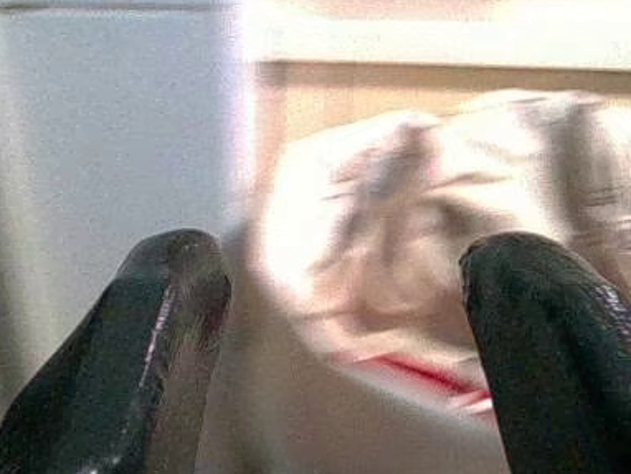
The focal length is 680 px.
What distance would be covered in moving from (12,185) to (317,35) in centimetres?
30.5

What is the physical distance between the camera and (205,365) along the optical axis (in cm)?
9.0

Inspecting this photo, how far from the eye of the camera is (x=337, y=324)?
45.0 centimetres

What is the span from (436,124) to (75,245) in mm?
248

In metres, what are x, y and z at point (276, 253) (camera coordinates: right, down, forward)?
(-0.021, 0.009, 0.348)

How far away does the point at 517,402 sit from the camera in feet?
0.281

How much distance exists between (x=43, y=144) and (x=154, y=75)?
0.074m

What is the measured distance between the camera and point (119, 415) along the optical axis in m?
0.061

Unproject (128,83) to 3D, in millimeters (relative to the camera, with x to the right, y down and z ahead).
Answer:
(-97, -79, 338)

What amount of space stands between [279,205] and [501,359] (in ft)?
1.018

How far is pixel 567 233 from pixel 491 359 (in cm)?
36.4

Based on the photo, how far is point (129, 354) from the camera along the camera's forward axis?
0.221 ft

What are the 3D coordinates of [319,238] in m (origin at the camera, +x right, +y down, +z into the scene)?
(0.002, 0.002, 0.464)

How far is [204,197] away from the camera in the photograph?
14.88 inches

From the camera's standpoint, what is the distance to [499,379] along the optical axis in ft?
0.306

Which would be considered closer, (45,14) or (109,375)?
(109,375)

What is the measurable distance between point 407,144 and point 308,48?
159 millimetres

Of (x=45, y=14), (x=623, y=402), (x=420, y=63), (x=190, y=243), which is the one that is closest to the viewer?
(x=623, y=402)

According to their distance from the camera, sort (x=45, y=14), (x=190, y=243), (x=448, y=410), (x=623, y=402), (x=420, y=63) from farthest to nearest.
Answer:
1. (x=420, y=63)
2. (x=45, y=14)
3. (x=448, y=410)
4. (x=190, y=243)
5. (x=623, y=402)

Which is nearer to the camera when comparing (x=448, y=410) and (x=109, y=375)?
(x=109, y=375)

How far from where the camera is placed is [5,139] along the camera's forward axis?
1.139 ft

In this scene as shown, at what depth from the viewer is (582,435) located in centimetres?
6.9

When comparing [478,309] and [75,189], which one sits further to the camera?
[75,189]
